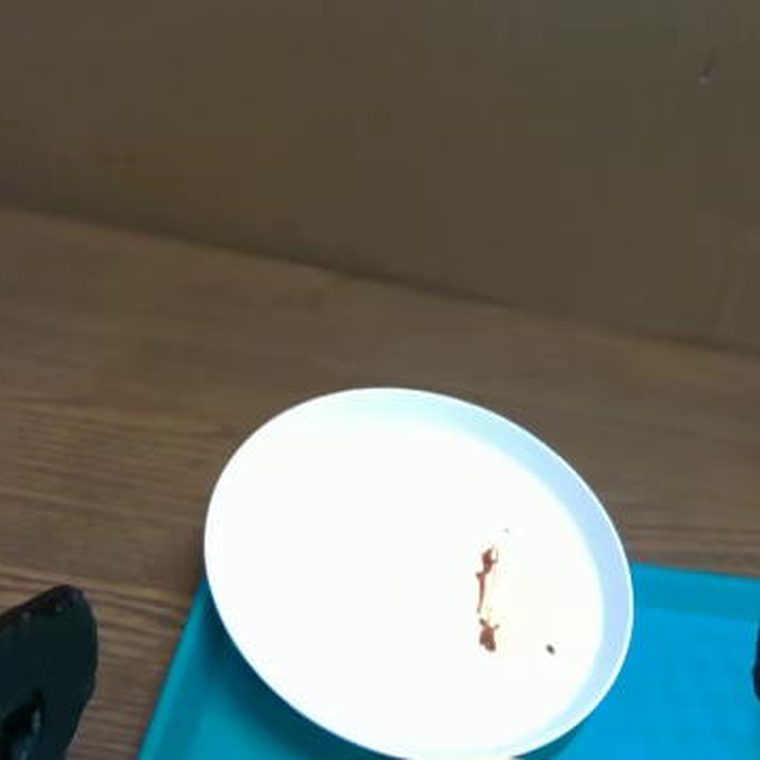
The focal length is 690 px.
Q: Which side would I find the smeared white plate located at (389, 482) on relative to my fingers, left or right?
A: left
Q: Looking down the gripper's axis, how far ahead of the tips is the smeared white plate located at (389, 482)?
A: 8.4 inches
